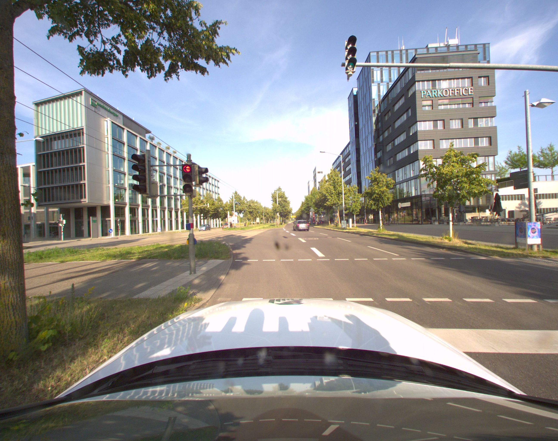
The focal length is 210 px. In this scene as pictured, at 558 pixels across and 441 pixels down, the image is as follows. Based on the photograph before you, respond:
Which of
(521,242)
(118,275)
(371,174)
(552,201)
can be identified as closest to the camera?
(118,275)

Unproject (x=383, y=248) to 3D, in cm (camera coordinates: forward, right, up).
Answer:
(1049, 507, -146)

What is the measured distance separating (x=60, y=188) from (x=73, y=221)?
7.95 metres

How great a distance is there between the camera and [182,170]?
21.1ft

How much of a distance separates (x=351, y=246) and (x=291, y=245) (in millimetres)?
3420

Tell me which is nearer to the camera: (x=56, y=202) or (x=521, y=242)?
(x=521, y=242)

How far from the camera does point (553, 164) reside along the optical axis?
132 feet

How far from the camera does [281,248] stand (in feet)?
36.6

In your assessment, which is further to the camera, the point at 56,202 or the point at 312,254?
the point at 56,202

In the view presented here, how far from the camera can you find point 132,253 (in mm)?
10323

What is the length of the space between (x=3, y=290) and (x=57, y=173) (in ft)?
187

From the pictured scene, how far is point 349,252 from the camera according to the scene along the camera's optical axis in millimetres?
9704

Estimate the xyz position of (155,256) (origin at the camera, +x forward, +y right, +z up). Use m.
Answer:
(8.85, -5.39, -1.56)

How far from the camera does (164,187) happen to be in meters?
63.4

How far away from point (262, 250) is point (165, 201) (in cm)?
6348

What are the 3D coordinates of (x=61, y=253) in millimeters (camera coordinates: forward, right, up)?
(10837, -11485, -1738)

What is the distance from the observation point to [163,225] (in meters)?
64.8

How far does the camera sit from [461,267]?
630 centimetres

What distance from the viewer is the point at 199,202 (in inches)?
2278

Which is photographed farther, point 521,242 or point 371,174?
point 371,174

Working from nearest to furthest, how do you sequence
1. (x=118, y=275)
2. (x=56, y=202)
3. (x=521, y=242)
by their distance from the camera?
(x=118, y=275), (x=521, y=242), (x=56, y=202)

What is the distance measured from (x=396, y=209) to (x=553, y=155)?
96.7 ft

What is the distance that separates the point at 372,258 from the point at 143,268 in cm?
806
